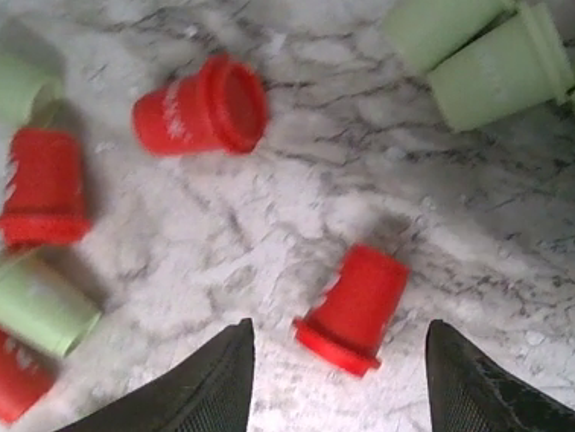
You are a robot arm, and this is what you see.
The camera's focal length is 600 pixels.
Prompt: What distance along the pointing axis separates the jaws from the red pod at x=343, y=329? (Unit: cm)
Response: Approximately 3.6 centimetres

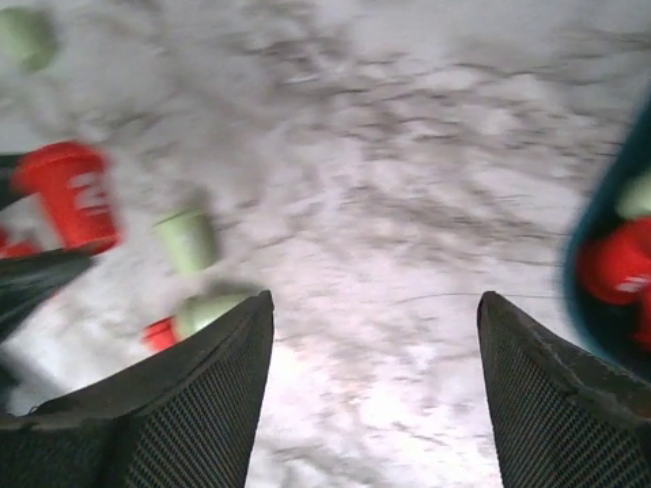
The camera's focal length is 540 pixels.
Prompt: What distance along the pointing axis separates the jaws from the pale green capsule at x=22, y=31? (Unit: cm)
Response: Approximately 29.0 centimetres

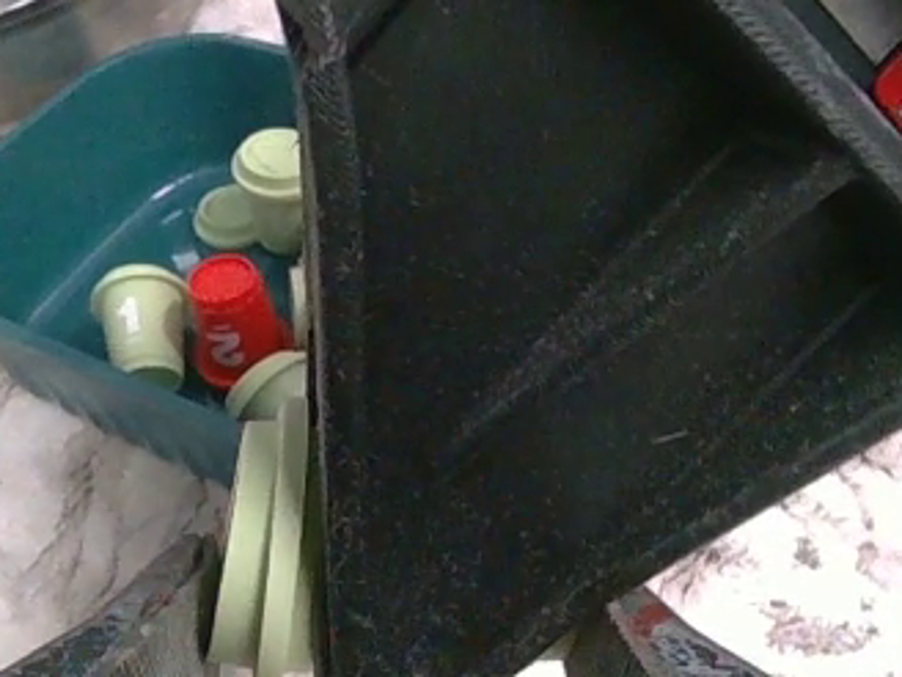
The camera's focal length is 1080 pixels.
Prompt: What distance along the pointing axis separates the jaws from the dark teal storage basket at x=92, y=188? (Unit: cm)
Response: Approximately 27.6 centimetres

